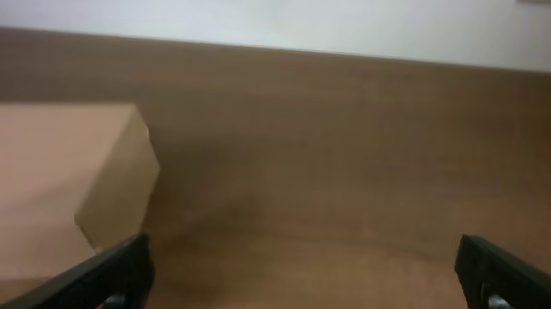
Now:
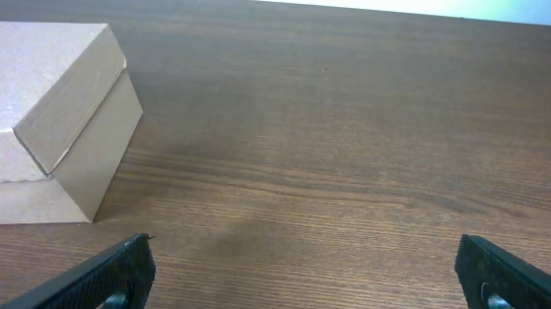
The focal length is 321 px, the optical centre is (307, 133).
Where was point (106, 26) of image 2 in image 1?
[134, 107]
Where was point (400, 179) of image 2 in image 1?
[381, 231]
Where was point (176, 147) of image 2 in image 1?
[190, 202]
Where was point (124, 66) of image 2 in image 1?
[147, 135]
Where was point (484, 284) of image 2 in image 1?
on the gripper
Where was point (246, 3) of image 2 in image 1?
[249, 53]
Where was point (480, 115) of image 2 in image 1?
[454, 167]
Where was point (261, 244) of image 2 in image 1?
[263, 293]
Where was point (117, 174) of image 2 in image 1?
[141, 229]
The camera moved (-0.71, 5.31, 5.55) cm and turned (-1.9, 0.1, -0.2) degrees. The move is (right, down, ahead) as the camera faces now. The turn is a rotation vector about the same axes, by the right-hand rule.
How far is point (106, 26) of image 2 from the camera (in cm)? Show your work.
Match in image 1: (134, 107)
Lens distortion: small
Without the rotation = (134, 107) rotated by (1.9, -0.1, 0.2) degrees = (133, 96)
Parallax in y = 96 - 26 = 70 px
Pixels from centre = 96 - 133 = -37 px
Depth = (focal length · move down - pixels from centre · move ahead) / parallax = (321 · 5.31 - (-37) · 5.55) / 70 = (1704.51 - (-205.35)) / 70 = 1909.86 / 70 = 27.3 cm
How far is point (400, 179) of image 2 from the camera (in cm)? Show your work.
Match in image 1: (381, 231)
Lens distortion: small
Without the rotation = (381, 231) rotated by (1.9, -0.1, 0.2) degrees = (379, 220)
Parallax in y = 220 - 179 = 41 px
Pixels from centre = 220 - 133 = 87 px
Depth = (focal length · move down - pixels from centre · move ahead) / parallax = (321 · 5.31 - 87 · 5.55) / 41 = (1704.51 - 482.85) / 41 = 1221.66 / 41 = 29.8 cm
